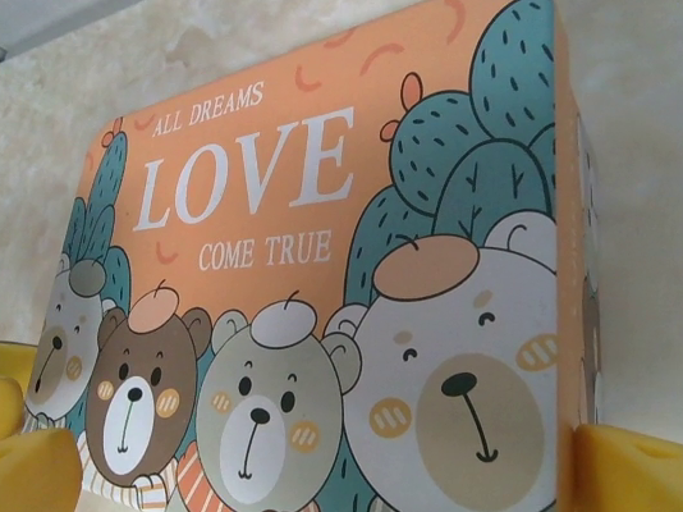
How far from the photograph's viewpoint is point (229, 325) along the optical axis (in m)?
0.13

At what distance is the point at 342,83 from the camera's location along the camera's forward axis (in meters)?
0.13

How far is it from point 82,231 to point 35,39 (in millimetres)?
459

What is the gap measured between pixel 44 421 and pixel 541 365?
0.515 ft

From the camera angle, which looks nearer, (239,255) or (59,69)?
(239,255)

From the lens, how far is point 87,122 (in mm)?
369

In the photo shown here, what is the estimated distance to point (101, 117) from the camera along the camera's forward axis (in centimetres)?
35.7

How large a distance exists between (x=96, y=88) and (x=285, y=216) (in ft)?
1.07

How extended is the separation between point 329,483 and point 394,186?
64 mm

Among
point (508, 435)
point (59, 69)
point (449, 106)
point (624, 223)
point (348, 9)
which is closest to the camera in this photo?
point (508, 435)

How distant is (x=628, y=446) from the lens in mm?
82

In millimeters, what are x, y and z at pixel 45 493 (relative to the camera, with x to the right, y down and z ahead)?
(-49, 39, 80)

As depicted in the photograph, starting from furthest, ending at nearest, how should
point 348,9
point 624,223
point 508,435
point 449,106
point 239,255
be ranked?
1. point 348,9
2. point 624,223
3. point 239,255
4. point 449,106
5. point 508,435

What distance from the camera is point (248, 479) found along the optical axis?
111 millimetres

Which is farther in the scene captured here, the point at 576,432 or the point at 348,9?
the point at 348,9

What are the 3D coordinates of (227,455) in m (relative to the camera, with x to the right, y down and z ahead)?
(-0.027, 0.047, 0.116)

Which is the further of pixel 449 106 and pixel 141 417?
pixel 141 417

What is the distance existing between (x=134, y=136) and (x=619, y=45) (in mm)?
167

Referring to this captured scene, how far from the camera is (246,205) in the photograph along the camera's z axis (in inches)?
5.35

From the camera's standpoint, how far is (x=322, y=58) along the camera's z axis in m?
0.14

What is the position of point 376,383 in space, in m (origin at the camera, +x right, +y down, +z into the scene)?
(0.007, 0.026, 0.101)

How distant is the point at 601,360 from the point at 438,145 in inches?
3.32

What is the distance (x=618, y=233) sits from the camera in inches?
6.02
